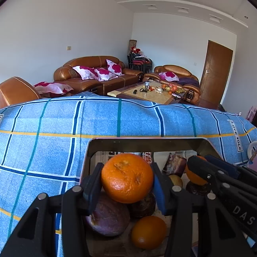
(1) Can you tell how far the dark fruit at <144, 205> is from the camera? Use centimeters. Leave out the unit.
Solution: 11.0
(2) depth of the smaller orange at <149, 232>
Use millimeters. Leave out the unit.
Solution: 79
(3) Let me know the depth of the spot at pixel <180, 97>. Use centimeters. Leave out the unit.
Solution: 158.5
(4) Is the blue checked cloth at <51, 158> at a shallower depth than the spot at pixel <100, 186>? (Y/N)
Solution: N.
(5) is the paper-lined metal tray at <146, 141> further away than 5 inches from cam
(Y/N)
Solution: Y.
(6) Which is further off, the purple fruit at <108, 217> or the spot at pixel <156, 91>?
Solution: spot at pixel <156, 91>
